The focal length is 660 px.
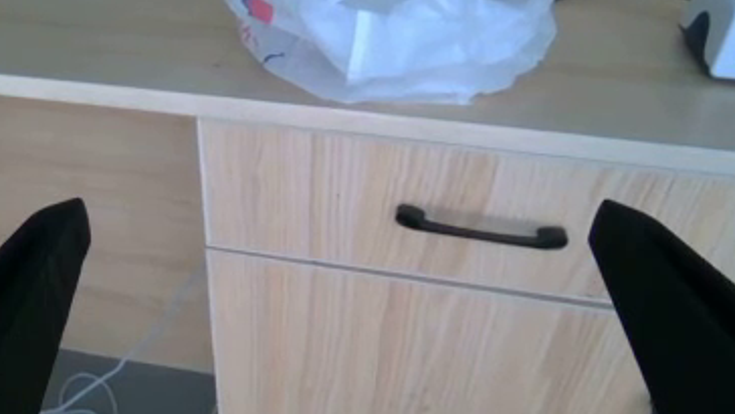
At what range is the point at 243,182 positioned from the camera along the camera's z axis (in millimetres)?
479

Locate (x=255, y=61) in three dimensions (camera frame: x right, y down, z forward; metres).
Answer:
(-0.081, -0.104, 0.485)

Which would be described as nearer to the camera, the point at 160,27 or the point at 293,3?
the point at 293,3

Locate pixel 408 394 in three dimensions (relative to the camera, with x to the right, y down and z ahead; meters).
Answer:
(0.037, 0.168, 0.589)

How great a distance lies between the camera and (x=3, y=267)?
0.097m

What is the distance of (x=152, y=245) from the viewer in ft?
3.546

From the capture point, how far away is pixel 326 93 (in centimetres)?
42.6

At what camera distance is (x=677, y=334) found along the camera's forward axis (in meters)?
0.109

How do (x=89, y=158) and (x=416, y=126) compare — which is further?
(x=89, y=158)

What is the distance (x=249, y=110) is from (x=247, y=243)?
11.7cm

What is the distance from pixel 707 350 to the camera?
10.0 cm

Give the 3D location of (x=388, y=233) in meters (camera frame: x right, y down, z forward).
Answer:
(0.015, 0.021, 0.491)

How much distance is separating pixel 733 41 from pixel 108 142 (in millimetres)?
791

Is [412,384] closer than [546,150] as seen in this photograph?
No

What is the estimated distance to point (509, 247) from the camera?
1.595 feet

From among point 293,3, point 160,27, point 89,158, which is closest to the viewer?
point 293,3

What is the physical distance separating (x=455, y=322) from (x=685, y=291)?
1.423 ft

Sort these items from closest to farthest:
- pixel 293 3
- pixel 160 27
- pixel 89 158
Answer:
pixel 293 3
pixel 160 27
pixel 89 158

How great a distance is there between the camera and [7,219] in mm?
1089

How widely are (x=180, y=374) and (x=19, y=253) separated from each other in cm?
123.0

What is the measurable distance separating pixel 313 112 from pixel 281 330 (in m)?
0.213

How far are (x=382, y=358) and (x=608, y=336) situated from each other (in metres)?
0.178

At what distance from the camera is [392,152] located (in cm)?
45.3
